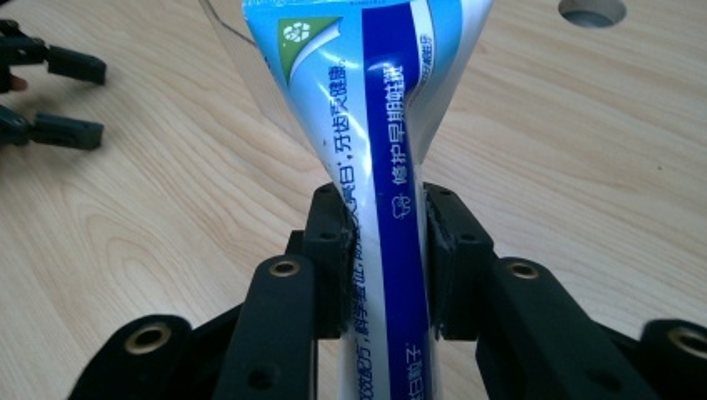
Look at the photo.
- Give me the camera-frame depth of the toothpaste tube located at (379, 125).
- 8.0 centimeters
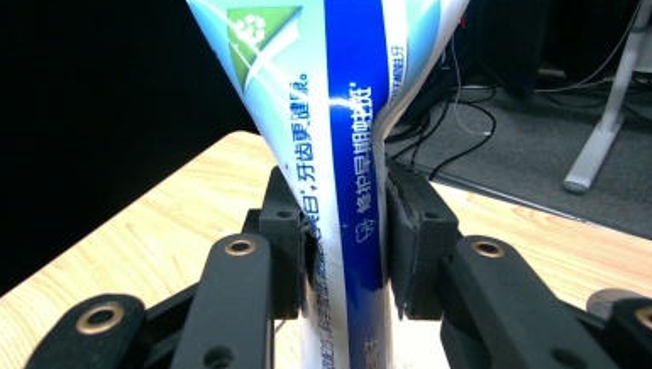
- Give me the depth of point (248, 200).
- 47.4 centimeters
